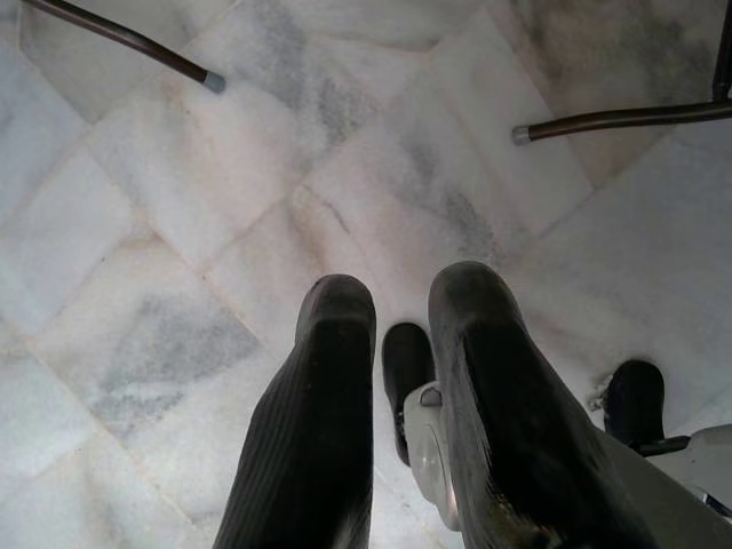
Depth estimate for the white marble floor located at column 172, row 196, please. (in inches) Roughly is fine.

~27 inches

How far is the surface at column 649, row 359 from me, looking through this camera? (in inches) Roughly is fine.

~26 inches

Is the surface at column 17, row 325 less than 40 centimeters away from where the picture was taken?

no

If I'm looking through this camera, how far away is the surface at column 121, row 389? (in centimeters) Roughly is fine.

~67 centimeters

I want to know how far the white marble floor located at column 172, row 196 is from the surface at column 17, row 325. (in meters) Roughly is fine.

~0.30 meters

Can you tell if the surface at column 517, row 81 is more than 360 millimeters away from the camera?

yes

